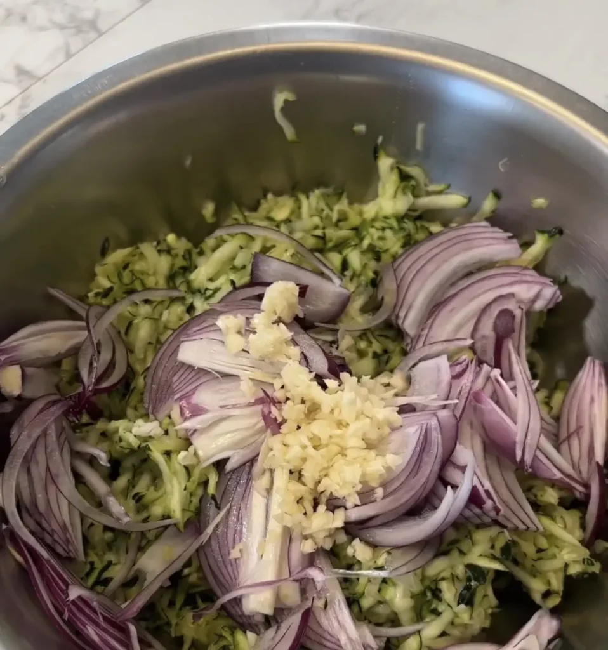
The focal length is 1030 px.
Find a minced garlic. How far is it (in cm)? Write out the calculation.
Location: (317, 430)
Edge pixels: (283, 282), (361, 560)
Size in the image = √((361 - 283)² + (560 - 282)²) = 289 px
Physical size ≈ 10.1 cm
Distance from the camera = focal length · physical size / size in the image = 1030 · 10.1 / 289 = 36.0 cm
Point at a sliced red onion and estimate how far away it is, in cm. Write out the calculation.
Location: (228, 541)
Edge pixels: (226, 474), (233, 619)
Size in the image = √((233 - 226)² + (619 - 474)²) = 145 px
Physical size ≈ 5.2 cm
Distance from the camera = focal length · physical size / size in the image = 1030 · 5.2 / 145 = 36.9 cm
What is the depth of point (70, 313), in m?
0.416
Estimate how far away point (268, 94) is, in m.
0.417
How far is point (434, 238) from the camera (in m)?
0.419
